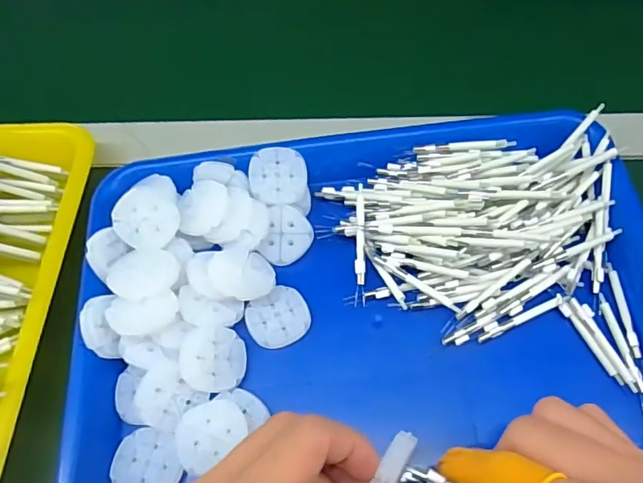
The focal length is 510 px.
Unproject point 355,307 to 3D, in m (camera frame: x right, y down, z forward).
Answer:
(0.021, 0.040, 0.296)

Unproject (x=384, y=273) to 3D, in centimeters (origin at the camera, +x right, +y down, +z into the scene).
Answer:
(3.9, 2.0, 29.9)

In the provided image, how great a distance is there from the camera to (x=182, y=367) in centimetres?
26.6

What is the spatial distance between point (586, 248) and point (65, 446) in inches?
11.94

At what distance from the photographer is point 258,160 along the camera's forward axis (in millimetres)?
323

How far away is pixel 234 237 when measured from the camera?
306 mm

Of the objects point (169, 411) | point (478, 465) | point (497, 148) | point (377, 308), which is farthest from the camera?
point (497, 148)

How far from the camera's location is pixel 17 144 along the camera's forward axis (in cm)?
35.9

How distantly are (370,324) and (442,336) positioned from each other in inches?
1.67

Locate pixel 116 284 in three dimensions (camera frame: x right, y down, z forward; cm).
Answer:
(-11.0, 2.5, 28.9)

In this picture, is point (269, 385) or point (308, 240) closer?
point (269, 385)

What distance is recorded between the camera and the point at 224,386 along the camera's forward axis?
0.891 ft

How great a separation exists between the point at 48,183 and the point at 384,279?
0.226 metres

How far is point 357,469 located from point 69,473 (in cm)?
14.4

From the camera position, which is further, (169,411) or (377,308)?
(377,308)

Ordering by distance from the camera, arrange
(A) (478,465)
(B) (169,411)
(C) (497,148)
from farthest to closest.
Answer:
1. (C) (497,148)
2. (B) (169,411)
3. (A) (478,465)

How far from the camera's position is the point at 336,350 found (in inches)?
11.29

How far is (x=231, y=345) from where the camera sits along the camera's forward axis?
11.06 inches

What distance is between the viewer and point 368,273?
0.302 m

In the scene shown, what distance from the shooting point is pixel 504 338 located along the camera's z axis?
0.278m

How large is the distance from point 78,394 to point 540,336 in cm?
25.0

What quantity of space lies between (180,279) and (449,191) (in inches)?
6.41

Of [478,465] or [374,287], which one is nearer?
[478,465]
